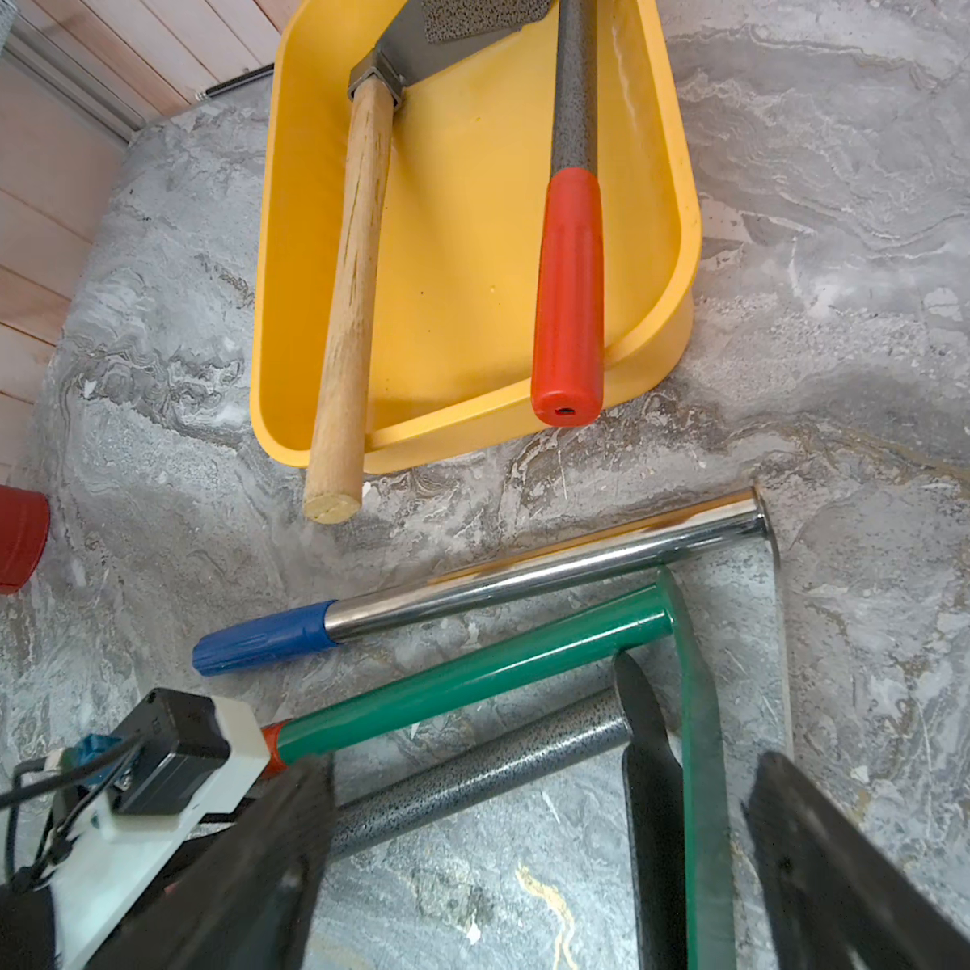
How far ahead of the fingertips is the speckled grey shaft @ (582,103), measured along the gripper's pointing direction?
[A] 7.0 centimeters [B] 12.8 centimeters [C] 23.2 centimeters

C

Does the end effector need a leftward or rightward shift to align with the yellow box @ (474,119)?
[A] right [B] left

B

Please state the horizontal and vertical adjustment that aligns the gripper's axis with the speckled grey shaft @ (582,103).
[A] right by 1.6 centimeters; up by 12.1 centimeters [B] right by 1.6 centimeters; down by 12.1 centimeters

A

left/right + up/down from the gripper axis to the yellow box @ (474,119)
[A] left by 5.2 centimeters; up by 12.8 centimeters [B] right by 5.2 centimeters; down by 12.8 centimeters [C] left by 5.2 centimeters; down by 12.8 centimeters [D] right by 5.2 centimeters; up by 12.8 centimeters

A

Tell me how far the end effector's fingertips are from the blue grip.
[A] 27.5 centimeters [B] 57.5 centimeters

A

